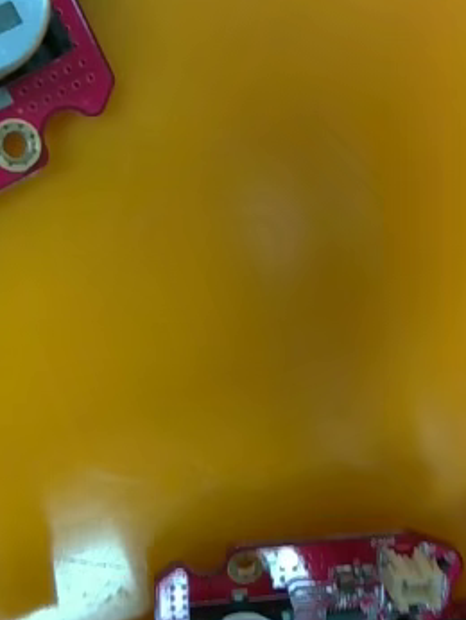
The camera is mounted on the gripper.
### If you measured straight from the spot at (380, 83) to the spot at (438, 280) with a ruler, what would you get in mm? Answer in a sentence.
The distance from the spot at (380, 83) to the spot at (438, 280) is 33 mm.

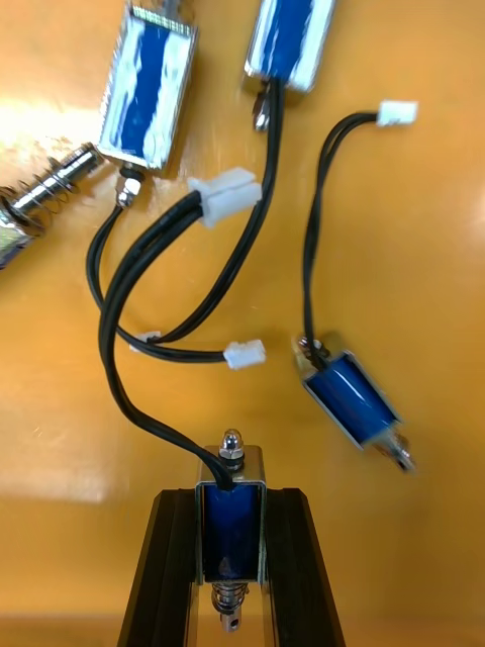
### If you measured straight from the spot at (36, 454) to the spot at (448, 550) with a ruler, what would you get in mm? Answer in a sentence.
The distance from the spot at (36, 454) to the spot at (448, 550) is 148 mm.

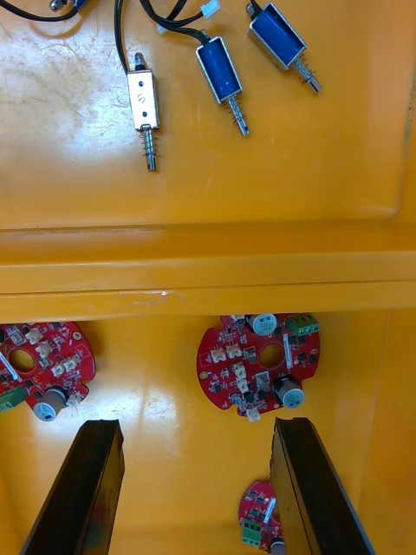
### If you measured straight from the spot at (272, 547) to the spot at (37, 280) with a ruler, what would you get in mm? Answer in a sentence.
The distance from the spot at (272, 547) to the spot at (37, 280) is 304 mm.

